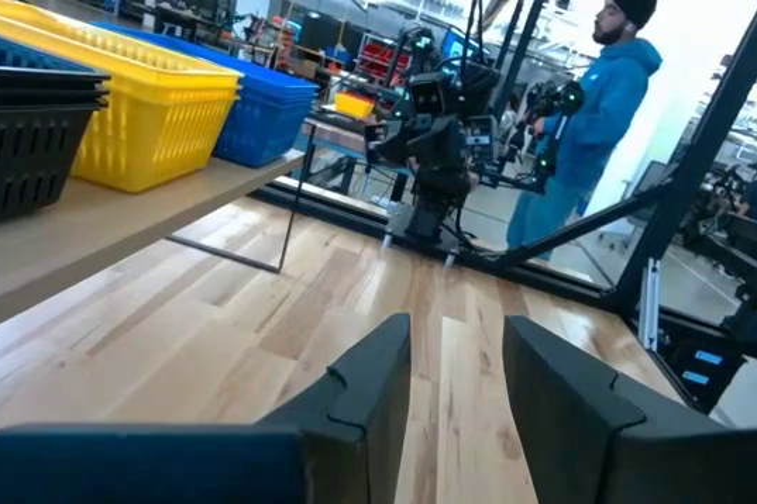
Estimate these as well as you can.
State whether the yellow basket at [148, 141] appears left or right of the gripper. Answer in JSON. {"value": "left"}
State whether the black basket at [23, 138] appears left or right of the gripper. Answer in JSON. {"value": "left"}
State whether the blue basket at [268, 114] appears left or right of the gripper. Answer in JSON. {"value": "left"}
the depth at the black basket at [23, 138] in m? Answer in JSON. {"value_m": 0.175}
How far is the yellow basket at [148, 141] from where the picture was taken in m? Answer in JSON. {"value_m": 0.244}
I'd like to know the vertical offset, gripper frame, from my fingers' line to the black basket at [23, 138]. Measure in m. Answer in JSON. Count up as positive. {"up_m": 0.039}
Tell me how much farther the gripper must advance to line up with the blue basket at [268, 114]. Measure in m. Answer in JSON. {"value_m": 0.278}
